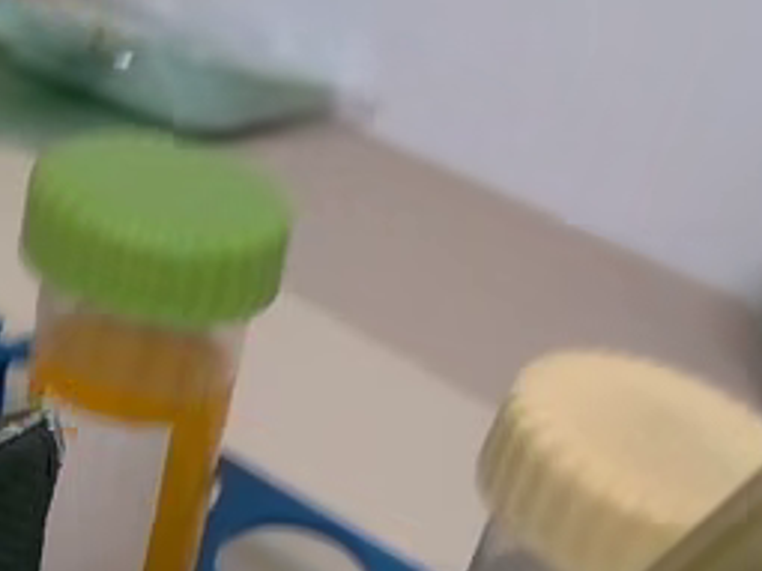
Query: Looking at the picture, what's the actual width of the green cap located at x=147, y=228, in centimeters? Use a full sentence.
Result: The green cap located at x=147, y=228 has a width of 3.4 cm.
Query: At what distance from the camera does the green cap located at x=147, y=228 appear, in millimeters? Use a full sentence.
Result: In this image, the depth of the green cap located at x=147, y=228 is roughly 149 mm.
